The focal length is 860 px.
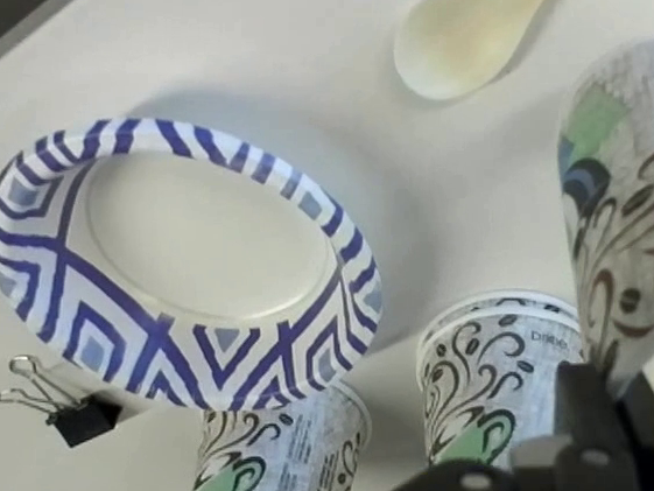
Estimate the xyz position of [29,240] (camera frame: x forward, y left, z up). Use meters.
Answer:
(0.367, 0.118, 0.001)

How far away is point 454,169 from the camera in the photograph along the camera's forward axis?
34.3 centimetres

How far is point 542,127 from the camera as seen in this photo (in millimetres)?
323

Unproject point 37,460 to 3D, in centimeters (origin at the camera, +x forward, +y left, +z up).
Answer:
(52.1, 16.6, -12.6)

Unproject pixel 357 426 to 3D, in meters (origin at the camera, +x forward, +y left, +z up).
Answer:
(0.437, -0.016, -0.093)

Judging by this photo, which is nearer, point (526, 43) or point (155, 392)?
point (526, 43)

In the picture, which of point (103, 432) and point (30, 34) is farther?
point (103, 432)

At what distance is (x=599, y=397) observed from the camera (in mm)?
144

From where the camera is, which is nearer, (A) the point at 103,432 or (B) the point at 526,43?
(B) the point at 526,43

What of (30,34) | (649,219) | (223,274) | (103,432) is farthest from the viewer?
(103,432)

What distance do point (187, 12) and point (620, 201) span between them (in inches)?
7.75

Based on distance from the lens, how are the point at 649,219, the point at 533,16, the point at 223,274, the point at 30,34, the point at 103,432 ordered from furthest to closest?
the point at 103,432 → the point at 223,274 → the point at 30,34 → the point at 533,16 → the point at 649,219

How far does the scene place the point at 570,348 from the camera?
35.9 cm

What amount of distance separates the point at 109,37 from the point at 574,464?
260mm

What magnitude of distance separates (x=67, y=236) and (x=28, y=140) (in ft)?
0.138

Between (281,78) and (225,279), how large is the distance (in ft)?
0.348

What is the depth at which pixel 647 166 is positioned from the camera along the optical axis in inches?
6.61

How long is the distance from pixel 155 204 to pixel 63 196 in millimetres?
35

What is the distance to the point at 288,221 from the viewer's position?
36.7 cm

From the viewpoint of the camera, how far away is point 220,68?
32.9cm

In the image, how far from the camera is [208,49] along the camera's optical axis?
1.068 ft

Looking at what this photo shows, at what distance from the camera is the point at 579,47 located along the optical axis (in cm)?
30.0

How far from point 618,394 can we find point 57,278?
28.9cm
